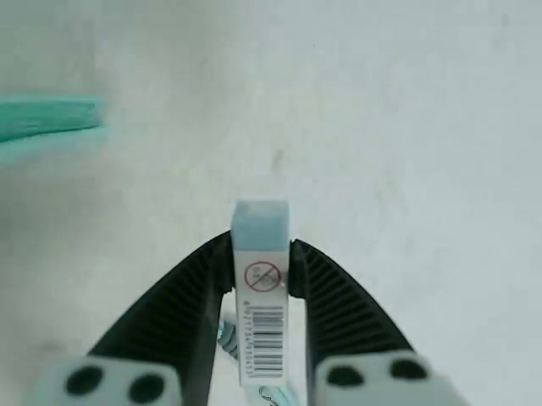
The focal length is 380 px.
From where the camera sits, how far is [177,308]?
0.312 feet

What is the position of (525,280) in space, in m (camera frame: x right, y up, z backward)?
(0.167, -0.052, -0.260)

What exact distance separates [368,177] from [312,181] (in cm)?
3.5

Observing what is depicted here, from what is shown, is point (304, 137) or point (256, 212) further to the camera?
point (304, 137)

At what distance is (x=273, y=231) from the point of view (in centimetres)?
11.4

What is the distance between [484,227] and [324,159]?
11.6 centimetres

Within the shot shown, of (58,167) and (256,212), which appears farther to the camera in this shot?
(58,167)

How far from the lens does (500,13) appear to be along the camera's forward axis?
21.5cm

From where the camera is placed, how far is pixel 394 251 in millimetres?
247

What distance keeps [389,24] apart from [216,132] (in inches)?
4.45

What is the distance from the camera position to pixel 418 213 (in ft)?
0.795

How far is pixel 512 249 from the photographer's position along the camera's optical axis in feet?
0.832

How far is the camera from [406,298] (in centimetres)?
25.5

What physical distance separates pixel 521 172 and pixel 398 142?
0.273ft

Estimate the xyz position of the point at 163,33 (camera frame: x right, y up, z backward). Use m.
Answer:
(-0.062, 0.091, -0.204)

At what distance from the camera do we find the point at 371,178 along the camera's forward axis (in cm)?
23.4

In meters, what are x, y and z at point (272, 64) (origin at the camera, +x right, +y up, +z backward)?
(-0.004, 0.077, -0.213)

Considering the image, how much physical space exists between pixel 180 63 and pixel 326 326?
0.558ft

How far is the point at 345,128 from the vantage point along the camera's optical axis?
22.6 cm

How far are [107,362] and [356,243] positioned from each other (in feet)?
0.613
